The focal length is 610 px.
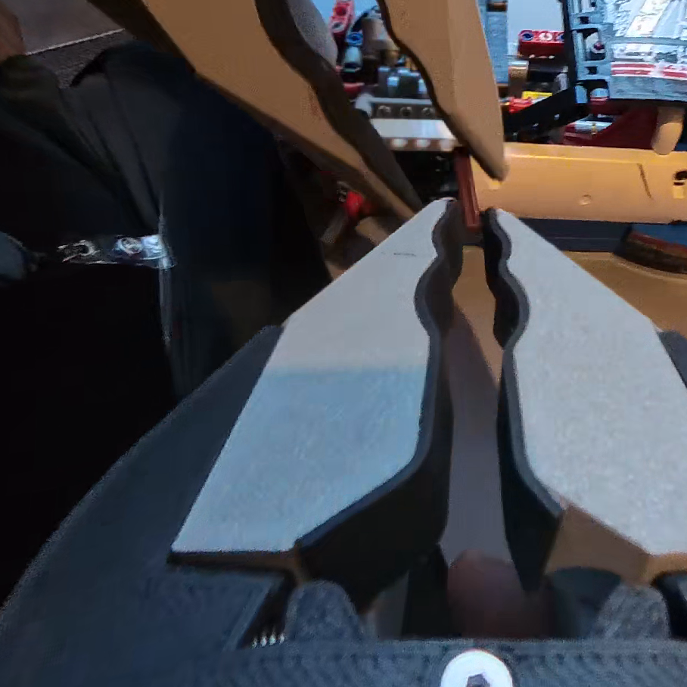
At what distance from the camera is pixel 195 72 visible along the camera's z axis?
0.144 m

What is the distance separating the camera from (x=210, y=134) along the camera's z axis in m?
0.359

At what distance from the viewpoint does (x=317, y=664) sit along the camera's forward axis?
0.185 ft

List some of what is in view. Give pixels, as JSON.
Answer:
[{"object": "small dark red Lego pin", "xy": [466, 184]}]

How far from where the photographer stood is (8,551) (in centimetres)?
21.9

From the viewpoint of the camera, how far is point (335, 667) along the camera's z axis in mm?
56

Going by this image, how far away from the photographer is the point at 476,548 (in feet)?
0.663
